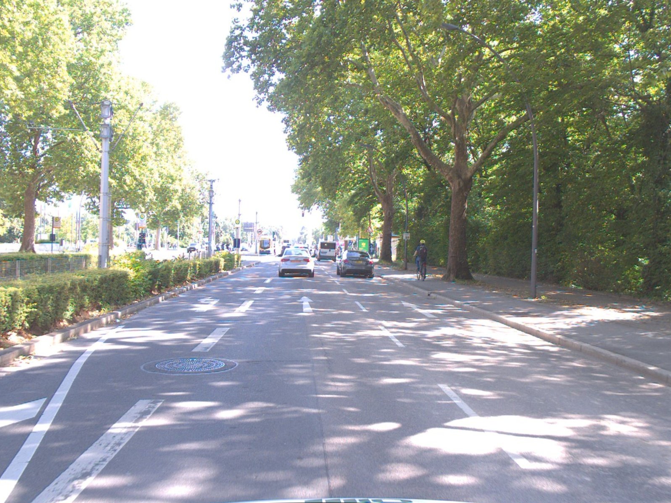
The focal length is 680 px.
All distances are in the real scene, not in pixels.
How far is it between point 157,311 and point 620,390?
34.9 ft

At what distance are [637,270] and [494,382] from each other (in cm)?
1783

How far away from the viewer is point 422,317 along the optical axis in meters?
15.4

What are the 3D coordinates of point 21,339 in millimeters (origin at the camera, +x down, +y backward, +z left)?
(1270, -10164, 4757)

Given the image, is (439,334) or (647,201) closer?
(439,334)

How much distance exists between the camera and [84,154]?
51.7 m

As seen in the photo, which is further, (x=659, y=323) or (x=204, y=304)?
(x=204, y=304)

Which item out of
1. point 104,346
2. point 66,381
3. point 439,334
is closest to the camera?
point 66,381

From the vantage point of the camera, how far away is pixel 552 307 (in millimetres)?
17282

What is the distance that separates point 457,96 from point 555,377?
24902 millimetres

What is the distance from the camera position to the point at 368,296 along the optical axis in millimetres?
20998

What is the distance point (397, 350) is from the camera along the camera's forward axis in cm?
1008

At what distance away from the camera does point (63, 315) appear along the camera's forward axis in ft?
38.9

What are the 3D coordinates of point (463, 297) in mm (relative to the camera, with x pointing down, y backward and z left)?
(1325, -20598, -3866)

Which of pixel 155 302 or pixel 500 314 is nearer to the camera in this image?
pixel 500 314

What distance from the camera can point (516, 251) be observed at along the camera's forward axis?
32.9 meters

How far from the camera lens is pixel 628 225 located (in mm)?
22321

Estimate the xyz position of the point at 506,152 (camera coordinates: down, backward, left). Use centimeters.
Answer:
(-399, -2864, -719)

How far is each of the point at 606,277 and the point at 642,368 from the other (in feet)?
51.3

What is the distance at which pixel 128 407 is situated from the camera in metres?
6.29

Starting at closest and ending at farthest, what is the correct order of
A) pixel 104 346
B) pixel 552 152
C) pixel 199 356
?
pixel 199 356
pixel 104 346
pixel 552 152

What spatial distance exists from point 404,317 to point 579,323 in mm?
3711

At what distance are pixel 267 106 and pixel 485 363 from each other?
31.2 m
